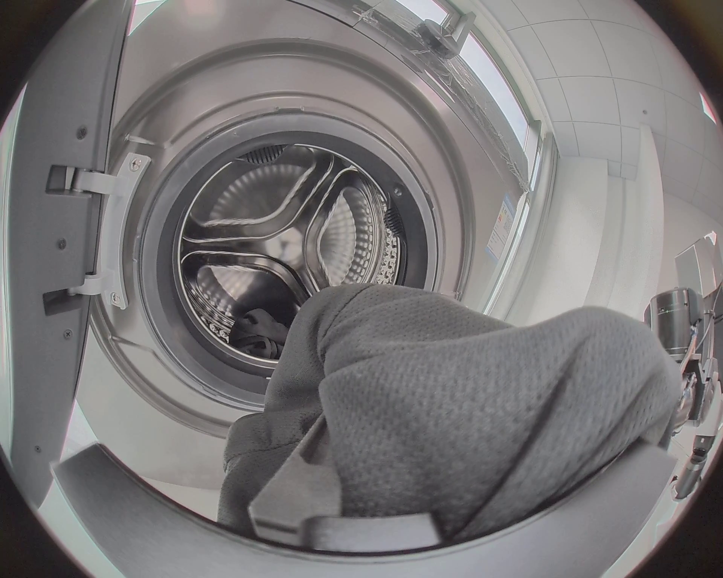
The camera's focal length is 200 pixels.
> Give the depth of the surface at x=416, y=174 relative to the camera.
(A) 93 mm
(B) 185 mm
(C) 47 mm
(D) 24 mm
B
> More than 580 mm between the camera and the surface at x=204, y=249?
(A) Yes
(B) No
B
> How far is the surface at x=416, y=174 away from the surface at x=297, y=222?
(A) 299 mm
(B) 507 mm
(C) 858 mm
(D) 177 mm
A
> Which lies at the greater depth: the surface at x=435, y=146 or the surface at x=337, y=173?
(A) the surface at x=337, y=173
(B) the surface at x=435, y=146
A
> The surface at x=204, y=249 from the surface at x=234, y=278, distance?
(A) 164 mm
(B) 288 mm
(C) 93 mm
C
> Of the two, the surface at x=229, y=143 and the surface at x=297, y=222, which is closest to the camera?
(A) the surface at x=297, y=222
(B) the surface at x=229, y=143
B
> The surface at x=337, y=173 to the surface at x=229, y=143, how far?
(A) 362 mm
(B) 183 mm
A
